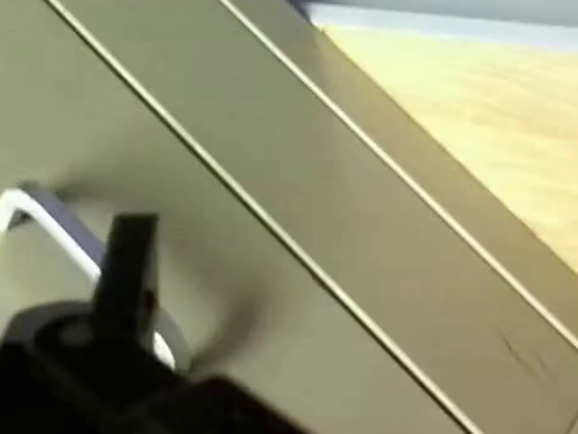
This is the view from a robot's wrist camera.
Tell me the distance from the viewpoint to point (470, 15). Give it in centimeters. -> 46.3
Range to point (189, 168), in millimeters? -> 400
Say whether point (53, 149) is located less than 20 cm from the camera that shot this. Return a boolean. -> False
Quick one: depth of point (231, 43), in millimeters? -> 455
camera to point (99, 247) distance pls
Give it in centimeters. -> 31.8
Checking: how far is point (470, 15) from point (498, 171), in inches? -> 3.2
